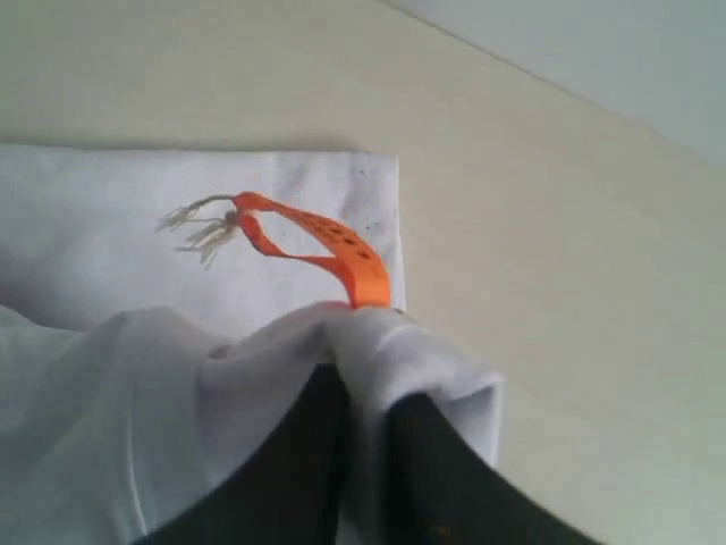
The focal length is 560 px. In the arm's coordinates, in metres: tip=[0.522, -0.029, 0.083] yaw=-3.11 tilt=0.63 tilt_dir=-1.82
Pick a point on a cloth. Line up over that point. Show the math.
Cloth: pixel (84, 258)
Going straight down, the gripper lands at: (359, 398)
Offset right in the image ~ -0.088 m
Offset up in the image ~ 0.052 m
Image right, in the arm's axes = (cos(yaw), sin(yaw)) = (cos(-3.11), sin(-3.11)) = (-1.000, -0.032)
Image up, in the arm's axes = (-sin(yaw), cos(yaw)) = (0.032, -1.000)
Move = offset right * image right + offset up * image up = -0.088 * (-1.000, -0.032) + 0.052 * (0.032, -1.000) = (0.090, -0.049) m
New position = tip + move = (0.522, -0.029) + (0.090, -0.049) = (0.612, -0.078) m
Length of the move = sqrt(0.090**2 + (-0.049)**2) = 0.102 m
Already lined up (within 0.02 m)? 0.102 >= 0.02, so no
